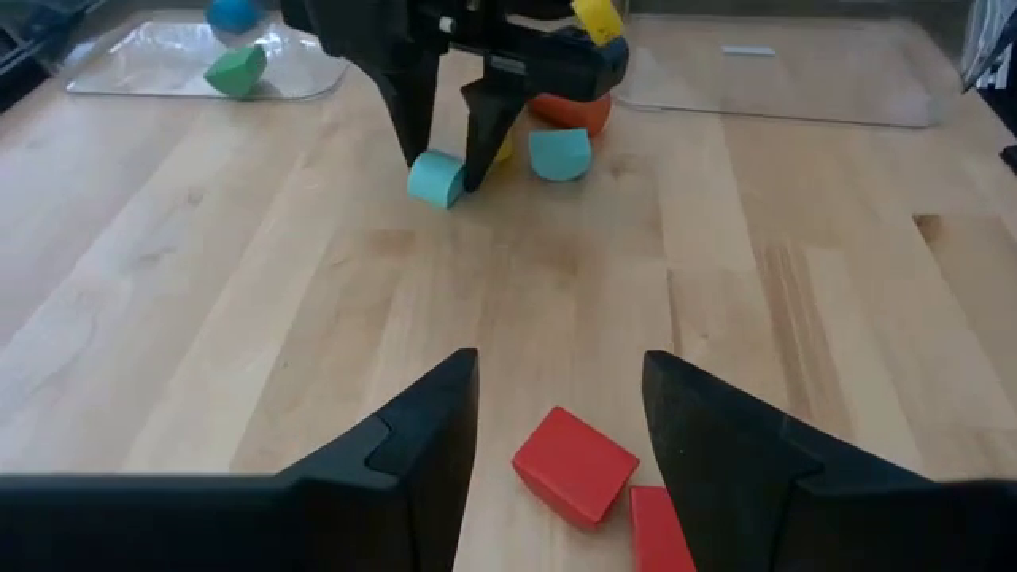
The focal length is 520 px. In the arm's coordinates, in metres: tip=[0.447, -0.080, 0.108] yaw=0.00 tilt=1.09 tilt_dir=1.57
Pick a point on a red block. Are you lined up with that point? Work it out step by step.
Red block: pixel (576, 463)
Going straight down, the gripper lands at: (542, 539)
Offset right in the image ~ 0.013 m
Offset up in the image ~ 0.020 m
Image right, in the arm's axes = (cos(yaw), sin(yaw)) = (cos(0.00), sin(0.00)) = (1.000, 0.000)
Image up, in the arm's axes = (-sin(yaw), cos(yaw)) = (0.000, 1.000)
Move = offset right * image right + offset up * image up = 0.013 * (1.000, 0.000) + 0.020 * (0.000, 1.000) = (0.013, 0.020) m
Goal = tip + move = (0.447, -0.080) + (0.013, 0.020) = (0.460, -0.060) m
Distance to move = sqrt(0.013**2 + 0.020**2) = 0.024 m
Lined up (within 0.02 m)? 0.024 >= 0.02, so no
